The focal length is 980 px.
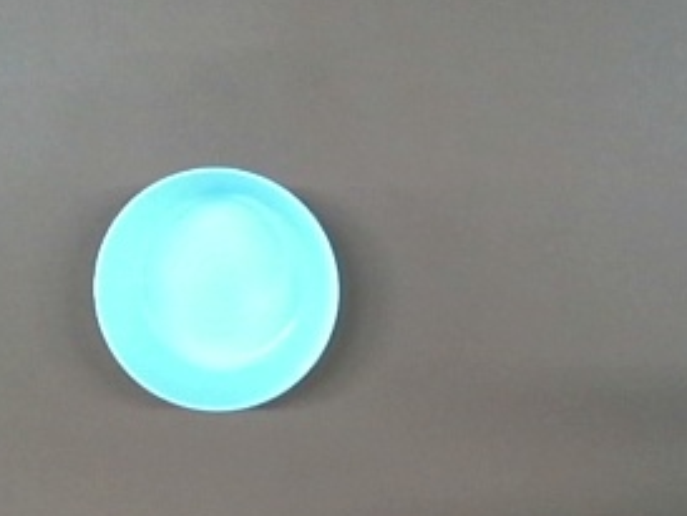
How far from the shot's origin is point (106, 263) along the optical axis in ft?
1.576

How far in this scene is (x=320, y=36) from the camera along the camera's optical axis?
1.665ft

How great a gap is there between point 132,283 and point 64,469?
0.114 metres

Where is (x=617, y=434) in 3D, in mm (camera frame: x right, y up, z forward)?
(146, -95, 525)

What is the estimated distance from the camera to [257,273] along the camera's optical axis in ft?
1.668

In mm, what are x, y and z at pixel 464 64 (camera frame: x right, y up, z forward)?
(60, 97, 511)

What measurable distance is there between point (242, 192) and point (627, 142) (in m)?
0.199

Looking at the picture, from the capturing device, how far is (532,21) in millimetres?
510

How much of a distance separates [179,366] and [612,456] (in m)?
0.236

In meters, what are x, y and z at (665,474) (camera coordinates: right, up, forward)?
(0.173, -0.117, 0.527)

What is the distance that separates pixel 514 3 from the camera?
0.510 metres

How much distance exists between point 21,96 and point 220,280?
0.140m

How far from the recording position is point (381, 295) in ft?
1.697

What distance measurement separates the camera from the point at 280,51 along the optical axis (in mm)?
507

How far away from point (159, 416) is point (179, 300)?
65 mm

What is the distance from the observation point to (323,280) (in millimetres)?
484

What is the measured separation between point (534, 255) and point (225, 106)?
178mm

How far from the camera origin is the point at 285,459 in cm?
52.0
